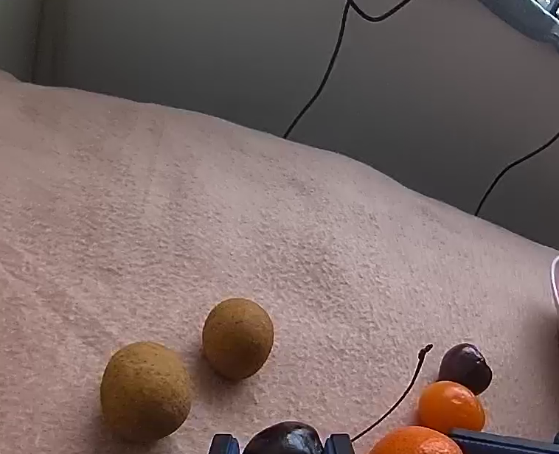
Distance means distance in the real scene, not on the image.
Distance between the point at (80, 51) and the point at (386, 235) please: 33.5 cm
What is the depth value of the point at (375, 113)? 43.5 cm
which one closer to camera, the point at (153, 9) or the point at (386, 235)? The point at (386, 235)
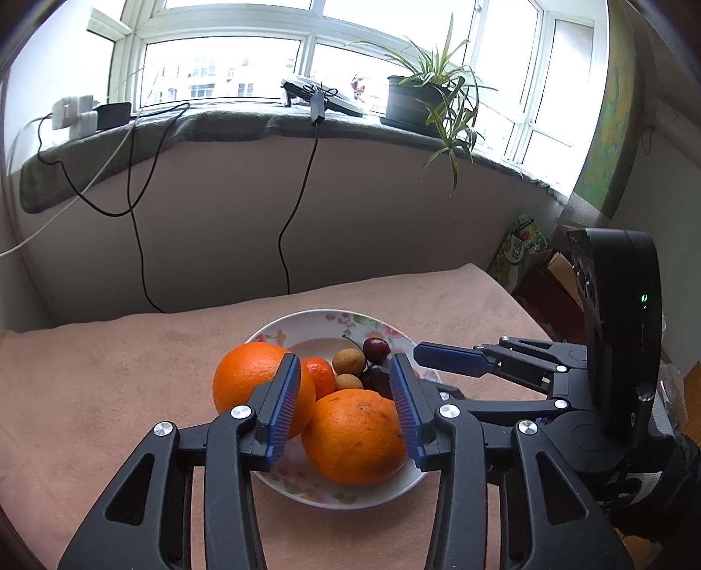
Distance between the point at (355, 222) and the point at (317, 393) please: 34.1 cm
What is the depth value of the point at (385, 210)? 47.8 cm
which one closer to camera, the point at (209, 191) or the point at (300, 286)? The point at (209, 191)
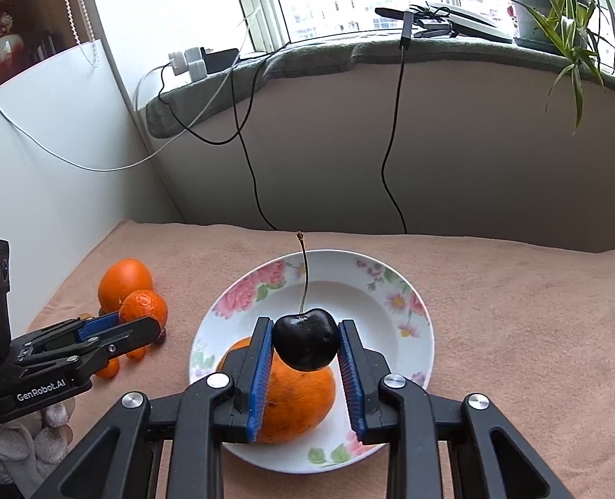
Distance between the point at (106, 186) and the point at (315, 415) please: 55.5 cm
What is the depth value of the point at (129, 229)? 45.8 cm
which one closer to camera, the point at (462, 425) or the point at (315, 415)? The point at (462, 425)
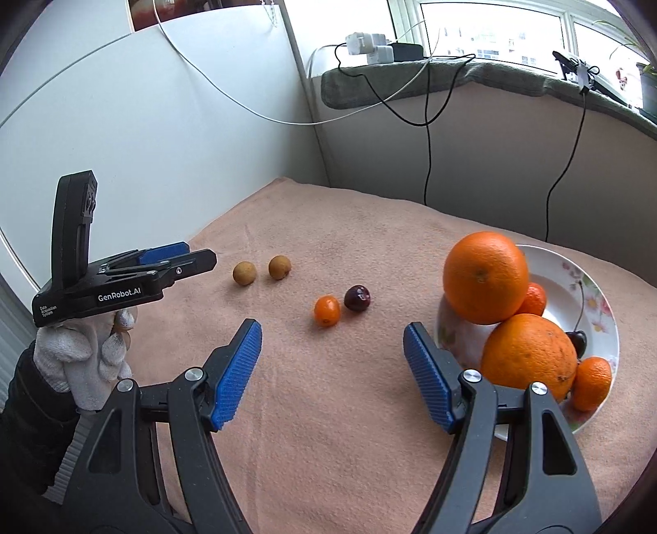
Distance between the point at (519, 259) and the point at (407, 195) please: 38.5 cm
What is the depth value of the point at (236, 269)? 27.8 cm
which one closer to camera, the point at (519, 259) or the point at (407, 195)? The point at (519, 259)
